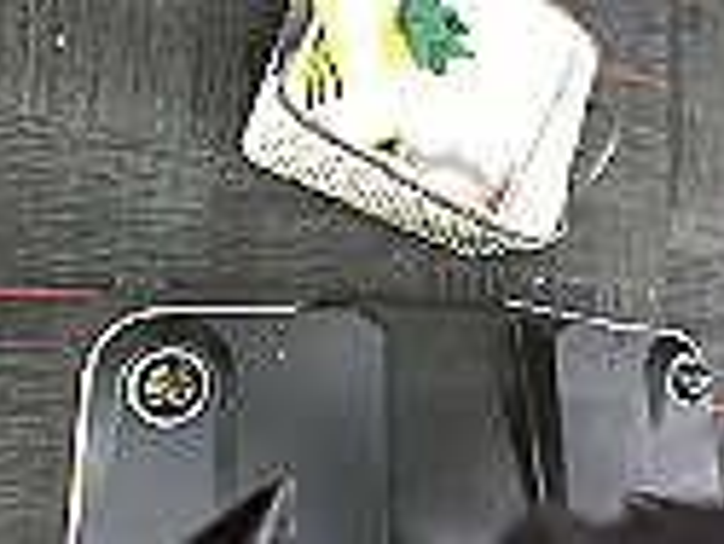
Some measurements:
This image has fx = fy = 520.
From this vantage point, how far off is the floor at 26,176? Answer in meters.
I'd say 0.577 m.
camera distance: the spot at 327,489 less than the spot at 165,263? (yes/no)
yes
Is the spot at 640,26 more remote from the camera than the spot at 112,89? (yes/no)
yes
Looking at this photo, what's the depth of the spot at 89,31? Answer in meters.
The camera is 0.612 m from the spot at 89,31.
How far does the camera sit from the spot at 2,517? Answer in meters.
0.550 m or so.
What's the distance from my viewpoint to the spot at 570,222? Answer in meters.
Roughly 0.911 m.
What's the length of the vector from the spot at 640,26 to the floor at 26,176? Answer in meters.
Looks like 1.067 m.
